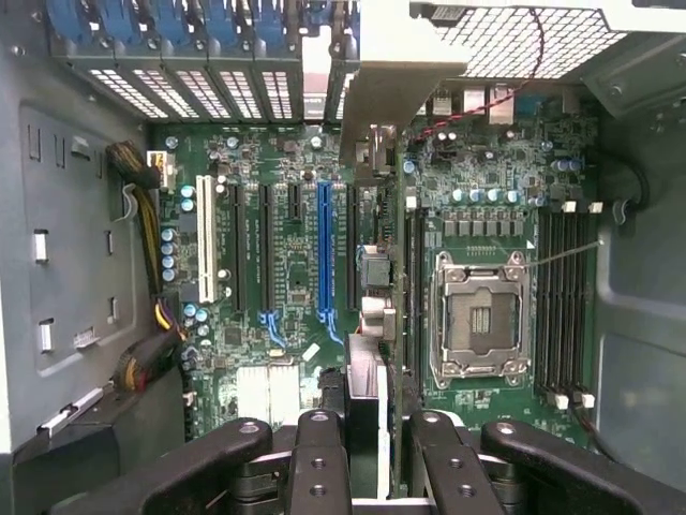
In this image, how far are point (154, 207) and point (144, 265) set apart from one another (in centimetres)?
4.0

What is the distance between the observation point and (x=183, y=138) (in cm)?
29.3

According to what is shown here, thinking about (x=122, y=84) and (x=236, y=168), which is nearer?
(x=122, y=84)

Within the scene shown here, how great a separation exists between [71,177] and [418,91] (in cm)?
17.8

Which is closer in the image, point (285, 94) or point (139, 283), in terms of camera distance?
point (285, 94)

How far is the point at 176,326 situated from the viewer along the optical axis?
0.254m

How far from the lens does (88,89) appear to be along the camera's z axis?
0.215 m

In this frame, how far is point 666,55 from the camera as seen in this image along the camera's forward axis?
206 mm

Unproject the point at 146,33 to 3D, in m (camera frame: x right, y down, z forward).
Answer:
(-0.085, -0.099, 0.181)

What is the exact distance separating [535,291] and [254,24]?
26.2 centimetres

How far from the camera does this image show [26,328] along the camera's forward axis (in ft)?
0.547

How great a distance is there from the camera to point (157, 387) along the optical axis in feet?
0.794

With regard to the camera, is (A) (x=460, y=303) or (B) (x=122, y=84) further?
(A) (x=460, y=303)

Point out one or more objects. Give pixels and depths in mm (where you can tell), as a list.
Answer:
- thin dark gpu (388, 85)
- processor socket (479, 322): 314 mm

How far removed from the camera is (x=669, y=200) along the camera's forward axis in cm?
25.7

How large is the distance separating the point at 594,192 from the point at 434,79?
0.279 meters

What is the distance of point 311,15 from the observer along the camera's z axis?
0.181m

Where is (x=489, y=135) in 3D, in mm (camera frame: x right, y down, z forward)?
(108, -93, 308)
